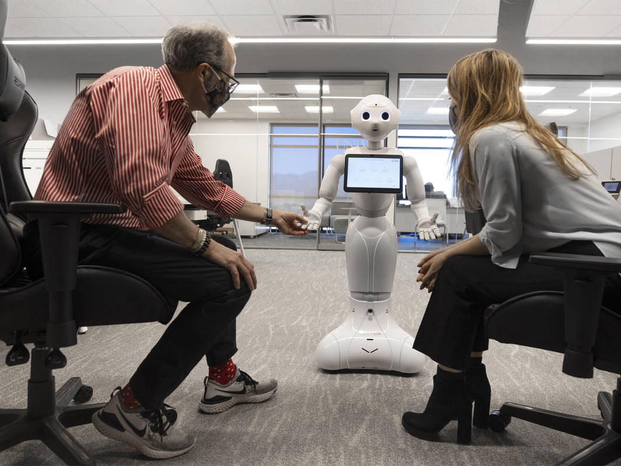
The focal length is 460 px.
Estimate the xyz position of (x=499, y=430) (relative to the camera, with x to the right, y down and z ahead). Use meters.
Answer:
(0.59, 0.61, 1.42)

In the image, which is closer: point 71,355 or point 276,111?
point 71,355

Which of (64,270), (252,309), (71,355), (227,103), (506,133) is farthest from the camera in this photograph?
(227,103)

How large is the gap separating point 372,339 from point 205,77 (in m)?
1.27

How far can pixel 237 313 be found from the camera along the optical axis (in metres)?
1.26

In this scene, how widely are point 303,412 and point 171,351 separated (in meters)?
0.59

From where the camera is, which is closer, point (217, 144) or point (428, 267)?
point (428, 267)

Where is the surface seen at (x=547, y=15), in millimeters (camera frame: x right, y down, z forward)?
(2739, -2507, 5245)

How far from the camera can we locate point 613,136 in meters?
6.57

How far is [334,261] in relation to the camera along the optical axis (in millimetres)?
5680

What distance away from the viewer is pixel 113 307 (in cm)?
101

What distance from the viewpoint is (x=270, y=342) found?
7.83 feet

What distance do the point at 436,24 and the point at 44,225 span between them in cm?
565

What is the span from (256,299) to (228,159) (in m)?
4.11

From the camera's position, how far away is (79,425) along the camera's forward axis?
1351 mm

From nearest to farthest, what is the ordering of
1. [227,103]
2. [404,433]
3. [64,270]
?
[64,270] → [404,433] → [227,103]

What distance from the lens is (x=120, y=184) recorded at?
41.7 inches

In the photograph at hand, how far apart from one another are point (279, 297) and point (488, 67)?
250cm

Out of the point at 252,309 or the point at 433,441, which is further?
the point at 252,309

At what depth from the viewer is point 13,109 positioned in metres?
1.13

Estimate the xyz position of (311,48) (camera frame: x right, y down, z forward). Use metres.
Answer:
(0.02, -2.62, 6.53)

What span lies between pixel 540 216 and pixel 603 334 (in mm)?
342

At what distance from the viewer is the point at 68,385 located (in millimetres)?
1480
